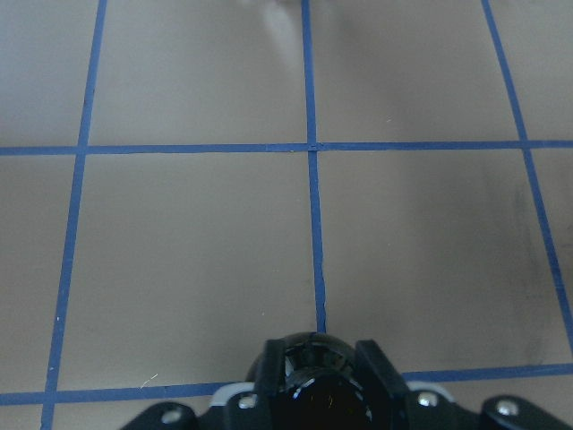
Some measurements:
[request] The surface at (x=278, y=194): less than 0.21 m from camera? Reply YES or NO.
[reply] NO
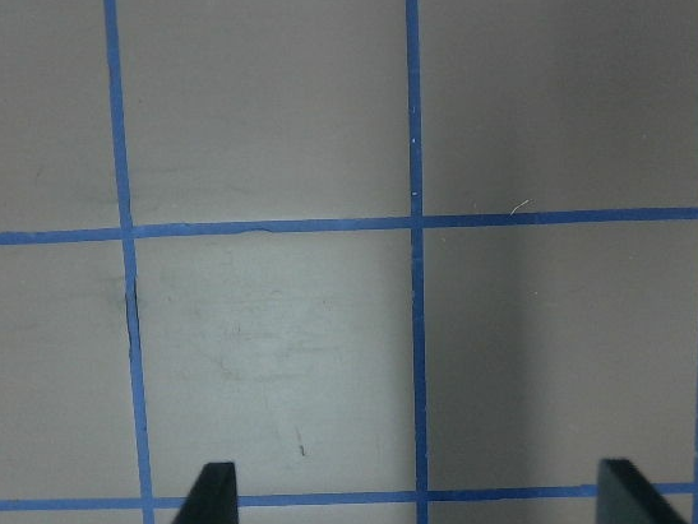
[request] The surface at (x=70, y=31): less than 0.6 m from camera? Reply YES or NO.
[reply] YES
